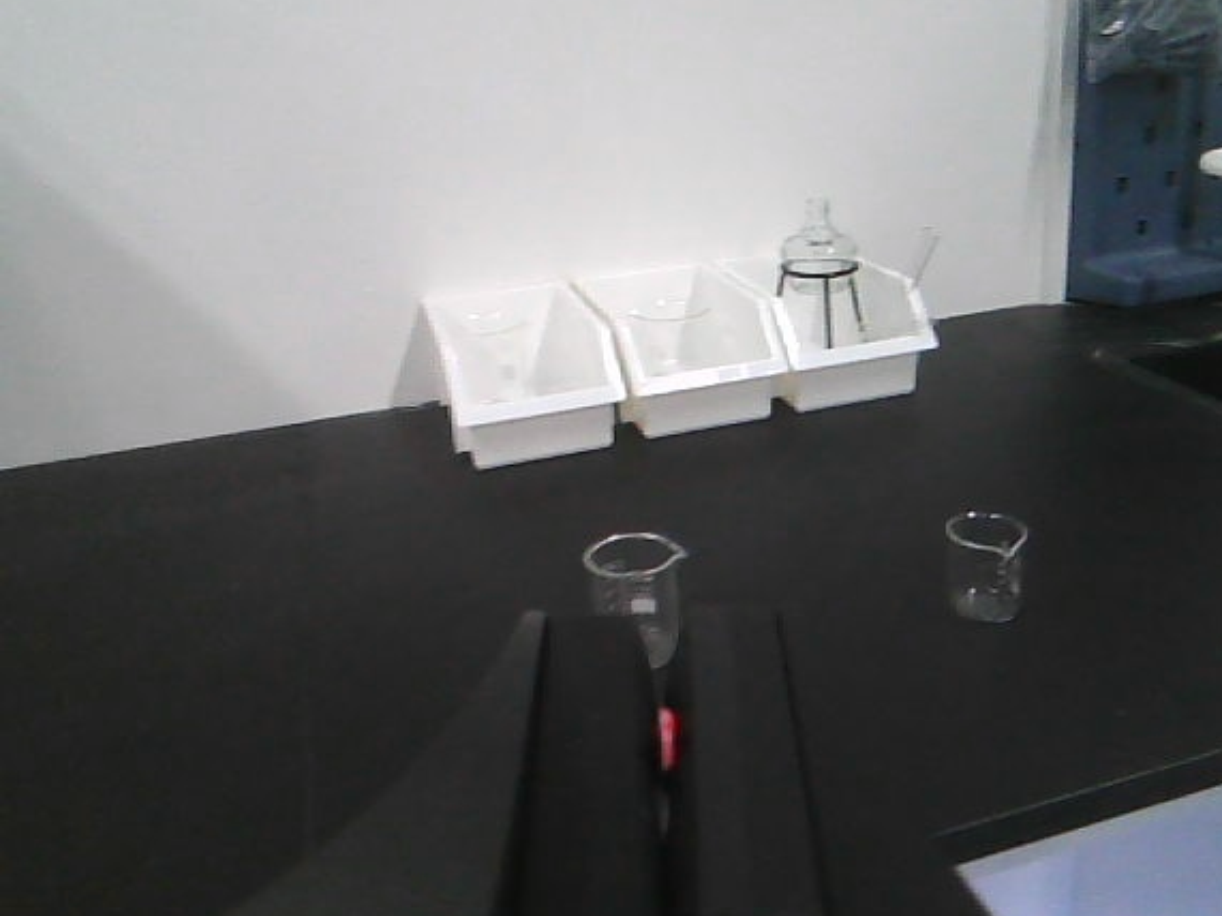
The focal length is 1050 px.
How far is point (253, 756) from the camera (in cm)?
59.8
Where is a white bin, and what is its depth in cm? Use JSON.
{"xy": [529, 367], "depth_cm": 110.7}
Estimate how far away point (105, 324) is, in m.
1.006
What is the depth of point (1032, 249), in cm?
131.1
